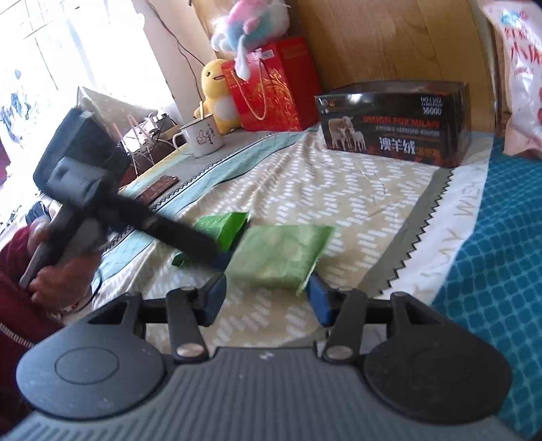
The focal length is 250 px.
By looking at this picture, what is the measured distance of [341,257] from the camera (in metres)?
0.181

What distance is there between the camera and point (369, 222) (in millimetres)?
198

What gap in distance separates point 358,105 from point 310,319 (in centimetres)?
25.1

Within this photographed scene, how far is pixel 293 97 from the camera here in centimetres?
45.2

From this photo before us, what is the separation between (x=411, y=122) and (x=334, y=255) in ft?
0.576

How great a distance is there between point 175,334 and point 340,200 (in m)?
0.207

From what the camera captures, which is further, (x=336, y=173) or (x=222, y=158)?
(x=222, y=158)

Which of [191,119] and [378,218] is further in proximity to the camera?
[191,119]

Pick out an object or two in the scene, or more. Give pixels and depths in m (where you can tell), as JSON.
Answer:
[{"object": "black box", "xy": [396, 129], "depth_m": 0.248}, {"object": "blue patterned cloth", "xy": [494, 257]}, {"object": "red gift bag", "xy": [271, 88], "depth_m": 0.475}, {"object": "white mug", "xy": [200, 135], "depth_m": 0.546}]

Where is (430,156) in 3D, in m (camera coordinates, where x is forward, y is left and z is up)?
(0.230, -0.184, 0.068)

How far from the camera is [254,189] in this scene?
330 millimetres

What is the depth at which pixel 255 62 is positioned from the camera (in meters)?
0.452

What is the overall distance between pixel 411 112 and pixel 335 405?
277mm

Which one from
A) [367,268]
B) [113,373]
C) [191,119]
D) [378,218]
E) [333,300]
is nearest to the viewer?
[113,373]

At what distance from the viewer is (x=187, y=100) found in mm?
837

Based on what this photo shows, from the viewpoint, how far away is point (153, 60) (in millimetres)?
723

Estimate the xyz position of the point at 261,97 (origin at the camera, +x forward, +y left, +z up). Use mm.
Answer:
(513, 5, 265)

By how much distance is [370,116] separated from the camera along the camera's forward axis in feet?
0.882
